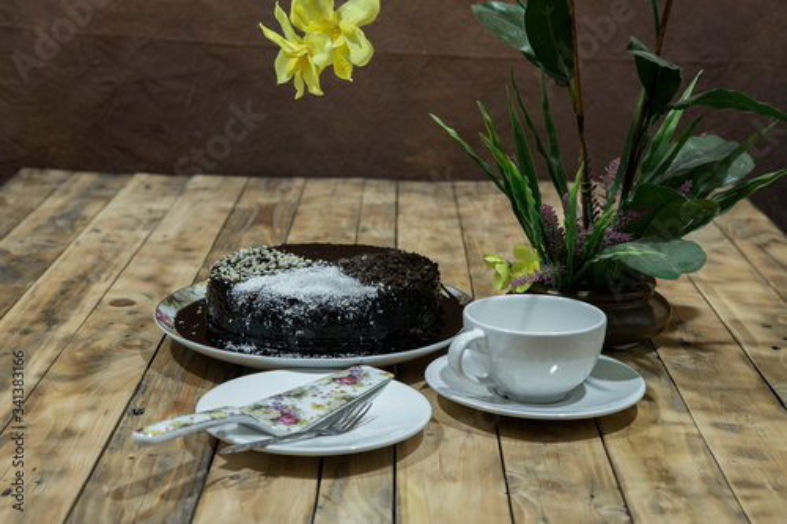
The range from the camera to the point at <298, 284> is 50in.
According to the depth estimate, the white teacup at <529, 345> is 45in from the camera.
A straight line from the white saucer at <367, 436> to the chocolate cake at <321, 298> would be 7in long.
